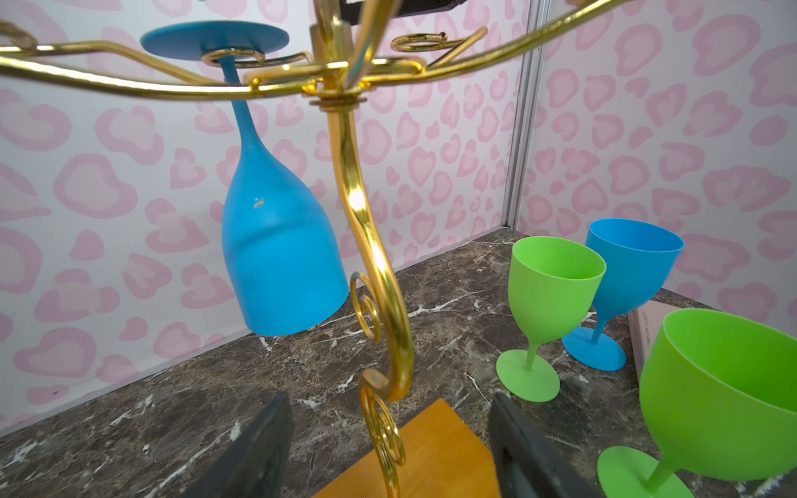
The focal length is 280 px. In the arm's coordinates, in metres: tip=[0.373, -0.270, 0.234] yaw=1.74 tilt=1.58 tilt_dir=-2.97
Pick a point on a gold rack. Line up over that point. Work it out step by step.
Gold rack: pixel (341, 71)
Where the gripper would land: (385, 410)
Offset right in the picture ≈ -0.007 m
Offset up in the picture ≈ 0.028 m
Picture right, in the arm's axes = (cos(yaw), sin(yaw)) = (cos(1.74), sin(1.74)) = (-0.168, 0.986)
Picture up, in the arm's axes = (-sin(yaw), cos(yaw)) = (-0.986, -0.168)
Move = offset right · picture right + offset up · picture up = -0.007 · (-0.168, 0.986) + 0.028 · (-0.986, -0.168) = (-0.026, -0.012) m
Target = tip + move = (0.373, -0.270) + (-0.026, -0.012) = (0.347, -0.282) m
Length of the move = √((-0.026)² + (-0.012)²) = 0.029 m
Already lined up (within 0.02 m)? 0.029 ≥ 0.02, so no
